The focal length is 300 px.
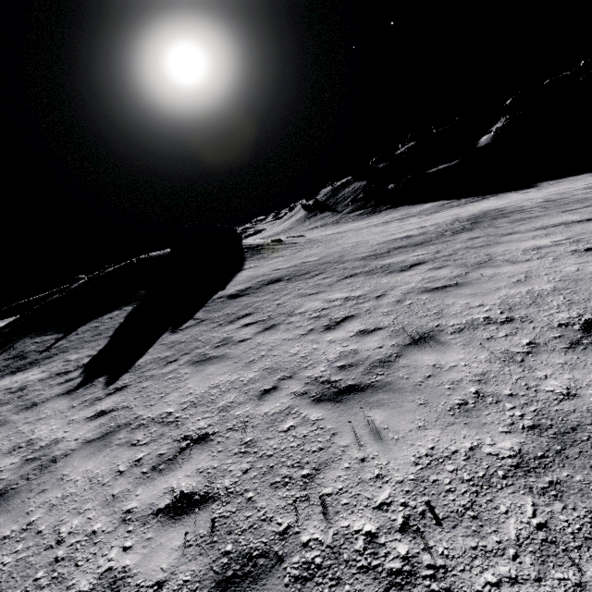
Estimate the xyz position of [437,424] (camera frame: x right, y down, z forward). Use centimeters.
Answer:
(157, 143, 330)

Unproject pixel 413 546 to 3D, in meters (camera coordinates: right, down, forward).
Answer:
(0.90, 1.92, 2.27)

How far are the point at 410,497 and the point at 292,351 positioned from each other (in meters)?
3.77

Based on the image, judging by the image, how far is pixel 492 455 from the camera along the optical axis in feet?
9.05

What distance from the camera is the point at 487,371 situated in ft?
12.6

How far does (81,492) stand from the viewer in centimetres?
405

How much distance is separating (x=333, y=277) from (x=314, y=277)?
4.25 feet

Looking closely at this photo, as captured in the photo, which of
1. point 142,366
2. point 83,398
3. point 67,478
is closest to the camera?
point 67,478

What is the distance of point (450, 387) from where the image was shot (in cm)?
378

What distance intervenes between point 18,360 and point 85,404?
10.4m

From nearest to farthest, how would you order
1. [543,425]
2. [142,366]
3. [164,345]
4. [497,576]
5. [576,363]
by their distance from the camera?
[497,576]
[543,425]
[576,363]
[142,366]
[164,345]

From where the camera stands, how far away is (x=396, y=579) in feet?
6.92

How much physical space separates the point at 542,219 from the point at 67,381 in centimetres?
1783

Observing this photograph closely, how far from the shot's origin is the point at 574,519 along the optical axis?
2.12 meters

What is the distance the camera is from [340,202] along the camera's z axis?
6825 cm

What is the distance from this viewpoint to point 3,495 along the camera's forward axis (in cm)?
452

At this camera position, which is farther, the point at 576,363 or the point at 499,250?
the point at 499,250

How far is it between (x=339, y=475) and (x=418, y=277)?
21.7ft

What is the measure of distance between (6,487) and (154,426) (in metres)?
2.36

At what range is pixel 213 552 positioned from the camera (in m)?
2.70

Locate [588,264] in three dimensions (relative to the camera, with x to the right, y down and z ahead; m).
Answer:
(5.93, -0.65, 5.99)

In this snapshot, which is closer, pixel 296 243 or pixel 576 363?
pixel 576 363

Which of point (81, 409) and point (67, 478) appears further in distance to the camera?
point (81, 409)
